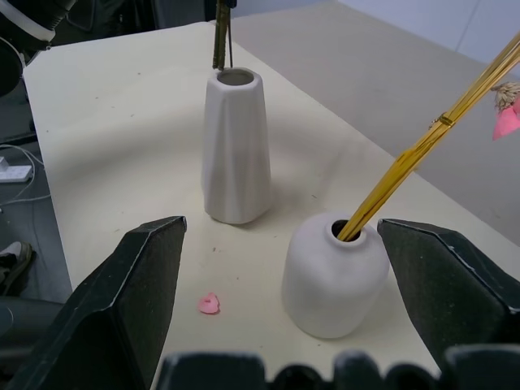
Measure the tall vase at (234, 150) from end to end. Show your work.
Real size ≈ 14.3 cm
Opposite edges: (232, 68), (237, 223)
Size in the image = √((237 − 232)² + (223 − 68)²) = 155 px
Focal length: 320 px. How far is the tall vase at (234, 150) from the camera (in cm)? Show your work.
Depth = focal length × real size ÷ size in the image = 320 × 14.3 ÷ 155 = 29.5 cm
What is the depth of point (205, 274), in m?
0.285
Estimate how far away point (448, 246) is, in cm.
7.2
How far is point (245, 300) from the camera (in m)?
0.269
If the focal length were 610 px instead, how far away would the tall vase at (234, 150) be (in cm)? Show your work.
Depth = focal length × real size ÷ size in the image = 610 × 14.3 ÷ 155 = 56.3 cm
